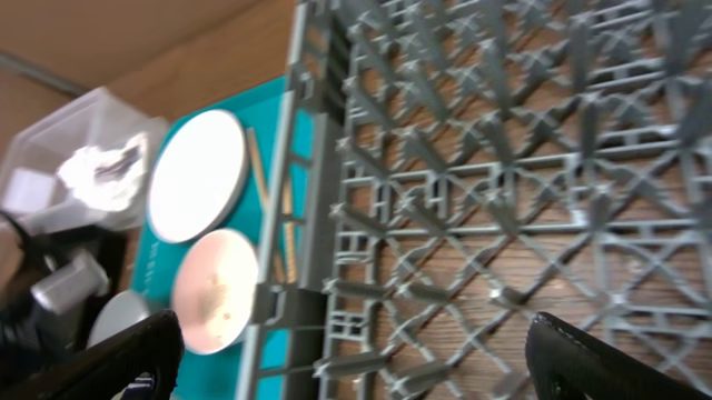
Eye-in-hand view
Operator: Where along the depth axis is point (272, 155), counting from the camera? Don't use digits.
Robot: seventeen inches
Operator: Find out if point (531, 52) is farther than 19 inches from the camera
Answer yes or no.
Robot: no
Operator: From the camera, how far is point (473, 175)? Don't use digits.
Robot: twelve inches
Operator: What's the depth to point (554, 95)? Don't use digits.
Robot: eleven inches
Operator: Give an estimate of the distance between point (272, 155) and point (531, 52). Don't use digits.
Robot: twelve inches
